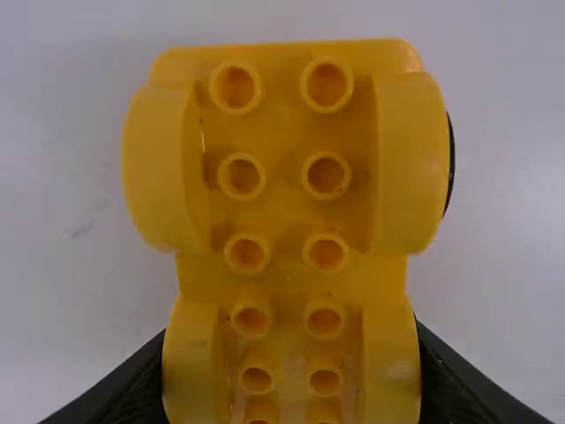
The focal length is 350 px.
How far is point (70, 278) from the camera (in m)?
0.124
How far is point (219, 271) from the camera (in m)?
0.076
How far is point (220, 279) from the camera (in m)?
0.077
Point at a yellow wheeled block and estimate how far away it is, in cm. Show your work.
Pixel: (287, 213)
Edges: (139, 231), (435, 231)
Apparent size = 435 − 139 = 296 px
True size ≈ 5.6 cm
Distance from the camera = focal length × true size ÷ apparent size = 350 × 5.6 ÷ 296 = 6.6 cm
